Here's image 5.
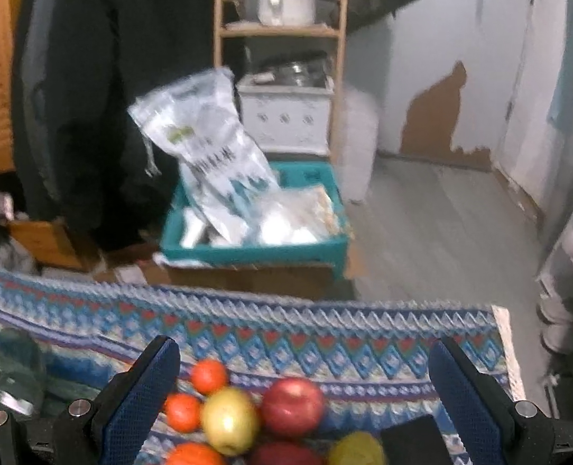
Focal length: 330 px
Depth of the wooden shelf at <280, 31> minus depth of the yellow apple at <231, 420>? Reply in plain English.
The range offset of the wooden shelf at <280, 31> beyond the yellow apple at <231, 420> is 37.2cm.

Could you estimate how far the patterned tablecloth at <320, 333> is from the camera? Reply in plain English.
The patterned tablecloth at <320, 333> sits 41.3cm from the camera.

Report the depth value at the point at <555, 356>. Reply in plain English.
The estimated depth of the point at <555, 356> from the camera is 71.9cm.

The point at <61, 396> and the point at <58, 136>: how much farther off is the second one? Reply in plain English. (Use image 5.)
With the point at <61, 396> set to zero depth, the point at <58, 136> sits at 20.5cm.

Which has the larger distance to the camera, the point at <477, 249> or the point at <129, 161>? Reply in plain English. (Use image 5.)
Of the point at <477, 249> and the point at <129, 161>, the more distant from the viewpoint is the point at <477, 249>.

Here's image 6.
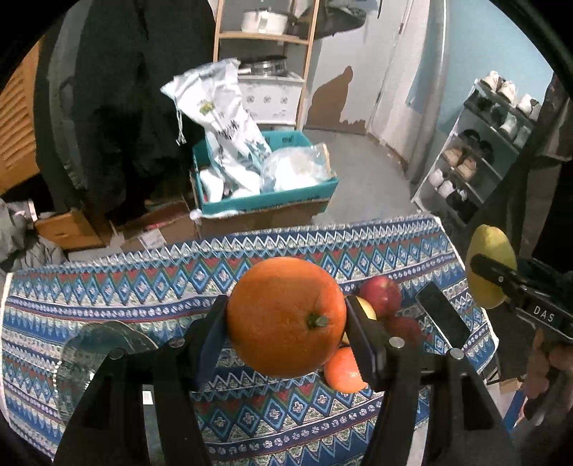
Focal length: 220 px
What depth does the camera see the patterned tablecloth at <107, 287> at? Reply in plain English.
The distance between the lens and the patterned tablecloth at <107, 287> is 27.8cm.

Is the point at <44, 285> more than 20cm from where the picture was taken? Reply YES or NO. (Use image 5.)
YES

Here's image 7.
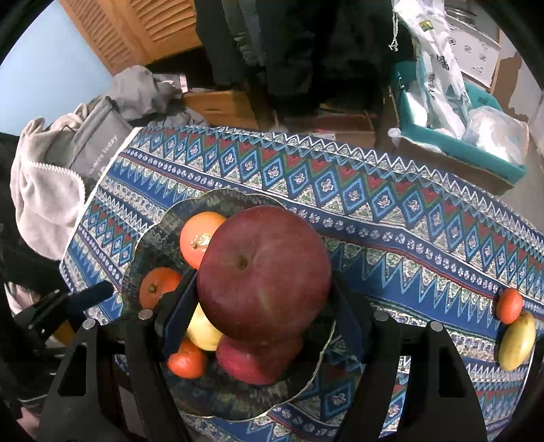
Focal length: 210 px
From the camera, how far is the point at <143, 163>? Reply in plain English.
The camera is separated from the point at <143, 163> by 34.9cm.

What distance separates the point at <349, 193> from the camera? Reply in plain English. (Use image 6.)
The z-distance from the camera to the point at <349, 193> is 114.2cm.

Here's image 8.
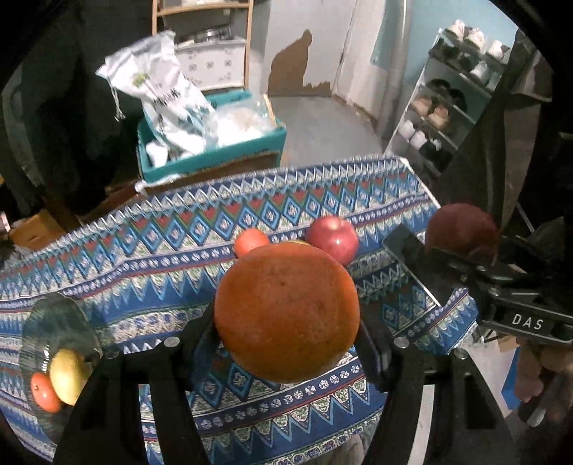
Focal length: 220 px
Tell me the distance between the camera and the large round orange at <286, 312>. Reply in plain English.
The distance from the camera to the large round orange at <286, 312> is 7.6cm.

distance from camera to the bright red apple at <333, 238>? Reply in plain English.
From the lens, the bright red apple at <333, 238> is about 26.6cm away.

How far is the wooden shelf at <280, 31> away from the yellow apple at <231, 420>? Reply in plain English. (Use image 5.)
The distance separating the wooden shelf at <280, 31> and the yellow apple at <231, 420> is roughly 75.2cm.

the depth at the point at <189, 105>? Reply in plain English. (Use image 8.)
Relative to the camera, the point at <189, 105> sits at a depth of 44.8cm.

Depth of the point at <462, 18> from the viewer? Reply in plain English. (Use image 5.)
The point at <462, 18> is at a depth of 112.6cm.

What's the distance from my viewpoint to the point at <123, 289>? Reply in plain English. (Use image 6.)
The depth of the point at <123, 289> is 28.4cm.

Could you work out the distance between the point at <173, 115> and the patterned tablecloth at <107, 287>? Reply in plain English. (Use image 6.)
A straight line from the point at <173, 115> to the patterned tablecloth at <107, 287> would be 38.9cm long.

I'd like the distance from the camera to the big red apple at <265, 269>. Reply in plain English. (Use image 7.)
The camera sees the big red apple at <265, 269> at a depth of 8.4cm.

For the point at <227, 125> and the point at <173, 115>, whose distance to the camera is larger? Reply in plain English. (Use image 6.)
Checking the point at <227, 125> against the point at <173, 115>, the farther from the camera turns out to be the point at <227, 125>.

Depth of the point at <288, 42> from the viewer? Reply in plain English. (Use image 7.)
The point at <288, 42> is at a depth of 29.9cm.

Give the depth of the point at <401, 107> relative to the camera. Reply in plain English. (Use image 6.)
The camera is separated from the point at <401, 107> by 131.6cm.

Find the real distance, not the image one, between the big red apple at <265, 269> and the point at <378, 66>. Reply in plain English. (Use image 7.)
The segment joining the big red apple at <265, 269> and the point at <378, 66> has a length of 49.4cm.

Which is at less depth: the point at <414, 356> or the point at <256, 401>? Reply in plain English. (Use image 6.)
Looking at the point at <414, 356> and the point at <256, 401>, what sits nearer the lens is the point at <414, 356>.

